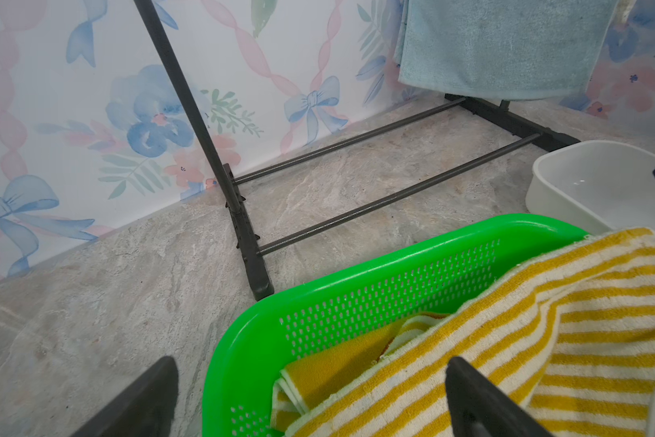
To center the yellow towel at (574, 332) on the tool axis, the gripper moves 22.2 cm right and 10.3 cm down.
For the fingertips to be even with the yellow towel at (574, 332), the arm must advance 10.2 cm.
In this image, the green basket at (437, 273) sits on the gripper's right.
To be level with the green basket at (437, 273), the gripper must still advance 16.4 cm.
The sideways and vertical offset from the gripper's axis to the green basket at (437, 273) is 12.5 cm right and 9.3 cm down.
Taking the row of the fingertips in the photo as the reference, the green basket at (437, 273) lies above it.
